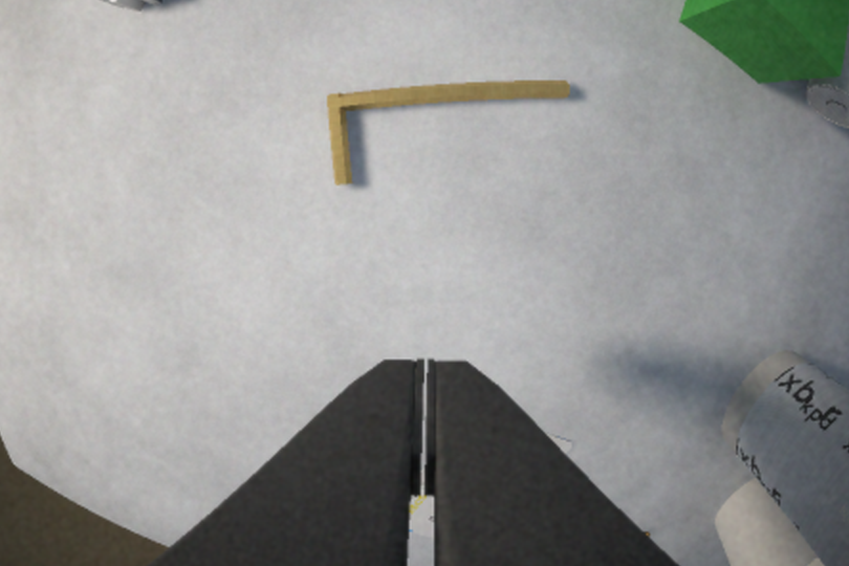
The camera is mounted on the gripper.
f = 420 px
(1) Sideways, where's the cup compared to the fingertips? Round it.
Solution: right by 18 cm
(2) how much sideways and how much vertical for the gripper to target the hex key
Round it.
Solution: left by 0 cm; up by 7 cm
(3) In the robot's wrist image, does the tool tip move up or down to aim at the cup?
Solution: down
(4) How much should the hand move up or down, in its own frame, to line up with pixel column 607, row 163? Round it.
Solution: up by 5 cm
(5) What's the camera depth reading for the hex key? Round it.
Solution: 13 cm
(6) vertical offset of pixel column 402, row 213 from the tool axis in the gripper frame? Round it.
Solution: up by 3 cm
(7) How far forward along the approach axis does pixel column 683, row 381 sit relative to the gripper's fingertips? Round it.
Solution: 5 cm
